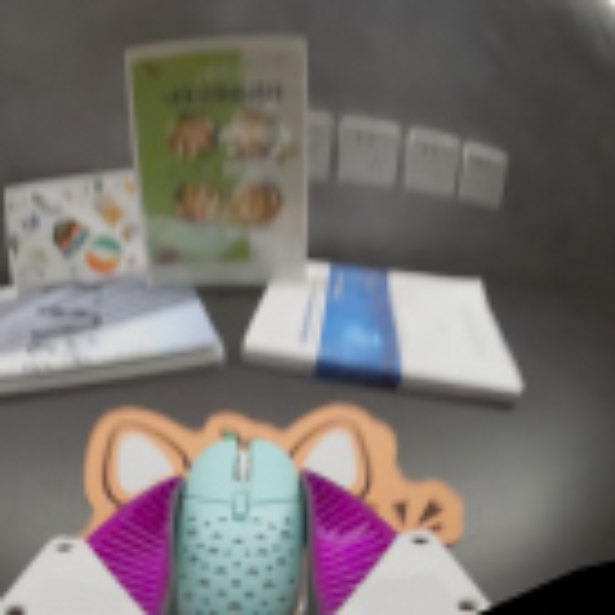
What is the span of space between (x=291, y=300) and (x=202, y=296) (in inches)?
4.77

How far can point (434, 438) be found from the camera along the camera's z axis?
314 millimetres

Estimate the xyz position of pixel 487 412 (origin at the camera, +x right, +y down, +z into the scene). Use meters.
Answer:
(0.186, 0.100, 0.352)

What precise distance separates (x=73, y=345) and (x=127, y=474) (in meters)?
0.173

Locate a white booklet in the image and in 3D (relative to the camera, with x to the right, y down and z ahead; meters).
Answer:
(73, 332), at (-0.246, 0.024, 0.361)

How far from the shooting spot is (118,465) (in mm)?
241

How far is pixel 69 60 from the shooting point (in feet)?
1.273

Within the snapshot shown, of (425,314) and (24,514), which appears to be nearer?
(24,514)

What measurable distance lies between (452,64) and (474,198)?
0.717ft

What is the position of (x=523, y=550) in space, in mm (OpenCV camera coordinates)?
(175, 172, 211)

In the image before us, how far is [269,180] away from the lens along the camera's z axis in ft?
1.497

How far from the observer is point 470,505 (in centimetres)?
25.1

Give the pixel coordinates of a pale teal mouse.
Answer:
[233, 545]

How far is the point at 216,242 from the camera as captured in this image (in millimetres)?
482

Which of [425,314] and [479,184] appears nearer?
[425,314]

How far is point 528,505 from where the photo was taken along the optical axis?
24.9 cm

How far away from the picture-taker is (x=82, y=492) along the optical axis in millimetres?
216

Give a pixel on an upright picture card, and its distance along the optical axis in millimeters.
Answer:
[216, 144], 426 millimeters

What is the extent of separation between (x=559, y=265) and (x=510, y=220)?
0.580 ft

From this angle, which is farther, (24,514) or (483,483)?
(483,483)
